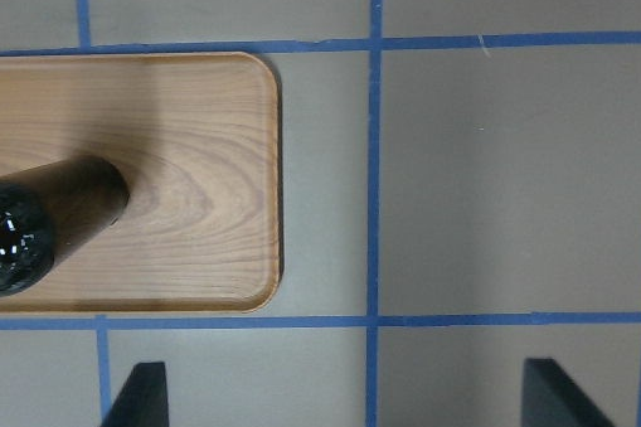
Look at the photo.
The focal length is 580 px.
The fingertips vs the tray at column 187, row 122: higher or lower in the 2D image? lower
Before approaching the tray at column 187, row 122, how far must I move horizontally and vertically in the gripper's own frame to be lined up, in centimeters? left 10.7 and up 5.6
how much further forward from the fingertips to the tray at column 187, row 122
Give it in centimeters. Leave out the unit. 34.0
